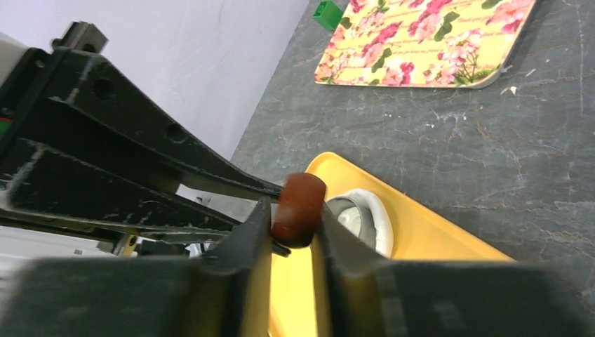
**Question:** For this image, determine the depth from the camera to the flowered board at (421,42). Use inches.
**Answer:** approximately 14.0 in

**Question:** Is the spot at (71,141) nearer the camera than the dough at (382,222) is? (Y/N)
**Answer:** Y

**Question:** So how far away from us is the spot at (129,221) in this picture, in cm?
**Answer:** approximately 11.8 cm

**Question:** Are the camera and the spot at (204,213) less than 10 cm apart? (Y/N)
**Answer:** N

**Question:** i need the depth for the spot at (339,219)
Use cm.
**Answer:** approximately 33.6 cm

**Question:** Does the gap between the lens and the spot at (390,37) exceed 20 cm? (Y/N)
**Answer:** Y

